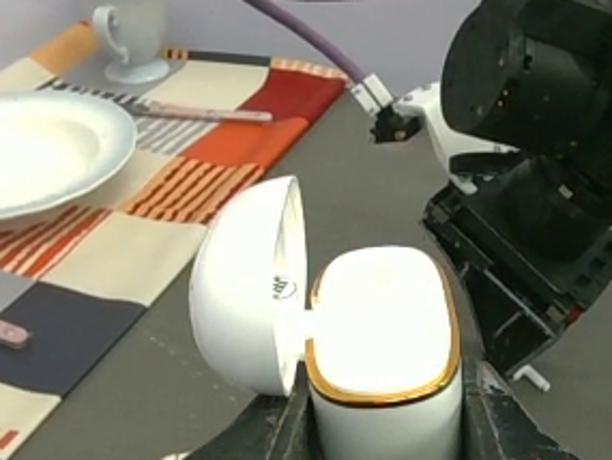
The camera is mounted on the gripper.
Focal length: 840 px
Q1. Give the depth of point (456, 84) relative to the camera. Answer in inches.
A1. about 14.4 in

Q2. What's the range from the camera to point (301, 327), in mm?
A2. about 128 mm

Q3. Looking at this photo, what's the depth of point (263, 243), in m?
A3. about 0.128 m

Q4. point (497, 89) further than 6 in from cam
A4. yes

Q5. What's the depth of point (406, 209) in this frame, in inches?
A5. about 26.2 in

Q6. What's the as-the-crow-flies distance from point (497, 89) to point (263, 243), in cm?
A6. about 23.1 cm

